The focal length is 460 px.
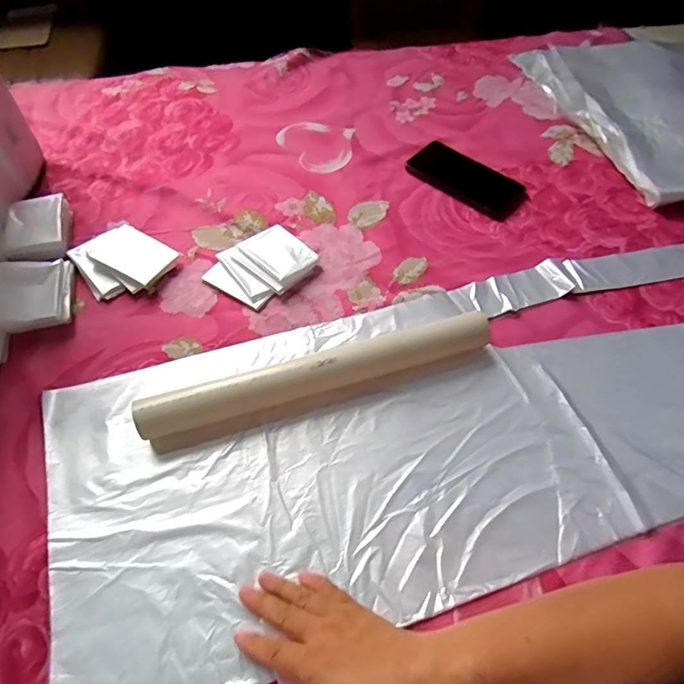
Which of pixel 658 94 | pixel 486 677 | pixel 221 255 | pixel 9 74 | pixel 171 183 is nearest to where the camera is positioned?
pixel 486 677

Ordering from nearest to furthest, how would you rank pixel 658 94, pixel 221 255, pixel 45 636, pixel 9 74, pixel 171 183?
pixel 45 636 < pixel 221 255 < pixel 171 183 < pixel 658 94 < pixel 9 74

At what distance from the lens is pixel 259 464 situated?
42.9 centimetres

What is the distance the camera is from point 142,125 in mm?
716

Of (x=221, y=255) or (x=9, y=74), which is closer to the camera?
(x=221, y=255)

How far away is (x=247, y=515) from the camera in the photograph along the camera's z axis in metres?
0.41

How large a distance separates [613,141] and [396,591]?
0.67 m

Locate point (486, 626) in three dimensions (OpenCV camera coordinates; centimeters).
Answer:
(9.8, 19.2, 30.2)

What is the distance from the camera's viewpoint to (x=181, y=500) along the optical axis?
412 millimetres

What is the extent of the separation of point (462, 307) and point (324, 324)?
16.2cm

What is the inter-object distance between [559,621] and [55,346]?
525 mm

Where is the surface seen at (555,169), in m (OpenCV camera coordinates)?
(0.312, -0.250, 0.670)

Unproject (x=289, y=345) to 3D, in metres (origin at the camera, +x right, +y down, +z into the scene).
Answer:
(-0.056, 0.004, 0.498)

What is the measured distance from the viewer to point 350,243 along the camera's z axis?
1.924 ft

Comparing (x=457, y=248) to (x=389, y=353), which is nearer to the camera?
(x=389, y=353)

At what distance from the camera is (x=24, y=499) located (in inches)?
16.15

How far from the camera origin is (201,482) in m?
0.42

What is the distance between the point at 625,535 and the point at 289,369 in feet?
1.10

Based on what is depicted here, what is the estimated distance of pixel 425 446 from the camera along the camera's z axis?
1.458ft

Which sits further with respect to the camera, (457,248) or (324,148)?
(324,148)

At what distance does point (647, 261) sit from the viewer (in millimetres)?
564

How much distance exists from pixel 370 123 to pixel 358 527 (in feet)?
1.95

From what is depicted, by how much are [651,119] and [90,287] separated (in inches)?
32.81
